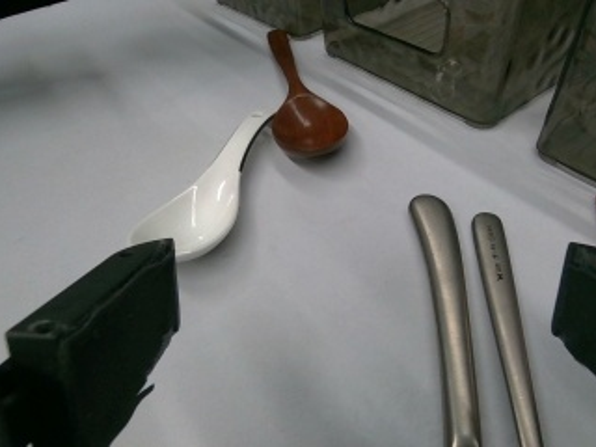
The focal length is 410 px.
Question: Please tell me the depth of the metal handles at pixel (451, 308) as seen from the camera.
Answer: 14.7 cm

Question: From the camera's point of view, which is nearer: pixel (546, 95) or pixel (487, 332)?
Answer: Pixel (487, 332)

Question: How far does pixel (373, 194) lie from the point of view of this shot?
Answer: 19.8 cm

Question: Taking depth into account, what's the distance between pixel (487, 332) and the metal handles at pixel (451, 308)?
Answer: 1.5 cm

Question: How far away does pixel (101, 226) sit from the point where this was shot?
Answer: 21.4 cm

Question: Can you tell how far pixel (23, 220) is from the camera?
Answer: 22.7 cm

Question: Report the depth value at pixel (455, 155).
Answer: 20.8 cm

